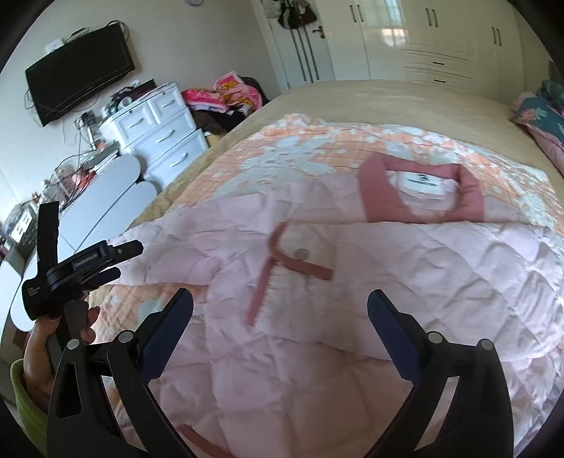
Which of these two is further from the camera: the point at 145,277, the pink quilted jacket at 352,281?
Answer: The point at 145,277
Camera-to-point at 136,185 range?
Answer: 1011 millimetres
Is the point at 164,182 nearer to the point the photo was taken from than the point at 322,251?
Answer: No
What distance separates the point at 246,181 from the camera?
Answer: 472 millimetres
